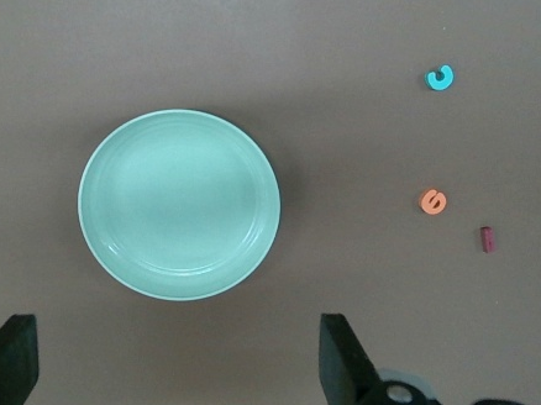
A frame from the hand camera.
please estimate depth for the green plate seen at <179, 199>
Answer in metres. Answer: 0.489 metres.
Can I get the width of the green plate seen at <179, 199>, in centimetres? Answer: 19.6 centimetres.
